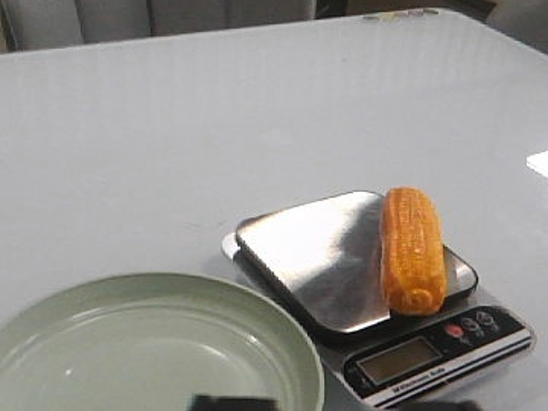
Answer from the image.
Operator: The corn: how wide (metres)? A rough figure will do.
Robot: 0.04 m
Operator: Can you tell how far the scale is from the camera (metres)? A rough figure will do.
Robot: 0.53 m
Operator: Tell me how far into the scene the plate sits, measured from the camera. Measure in metres. A rough figure will do.
Robot: 0.44 m
Operator: In this picture, how far from the camera is the corn (metres)? A rough figure will do.
Robot: 0.46 m
